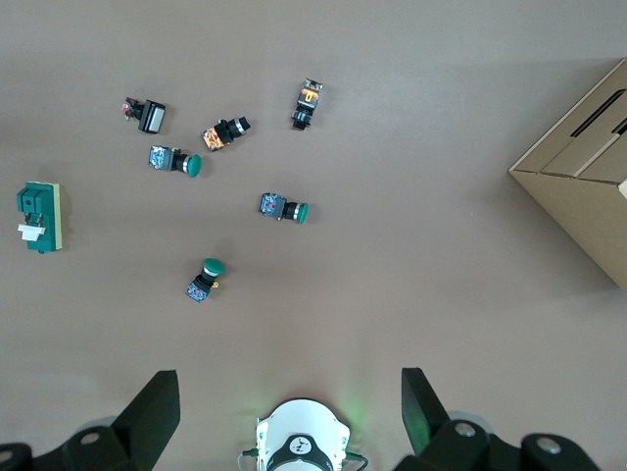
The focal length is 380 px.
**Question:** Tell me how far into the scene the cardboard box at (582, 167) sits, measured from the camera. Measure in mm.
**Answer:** I'd say 475 mm.

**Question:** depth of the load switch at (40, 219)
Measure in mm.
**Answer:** That's 652 mm.

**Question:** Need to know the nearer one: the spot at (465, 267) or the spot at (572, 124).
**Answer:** The spot at (572, 124) is in front.

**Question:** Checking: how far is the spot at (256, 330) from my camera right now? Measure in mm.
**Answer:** 730 mm from the camera.

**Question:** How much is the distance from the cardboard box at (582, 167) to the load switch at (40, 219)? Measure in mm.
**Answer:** I get 836 mm.

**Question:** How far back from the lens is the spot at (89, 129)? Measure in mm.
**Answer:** About 648 mm.

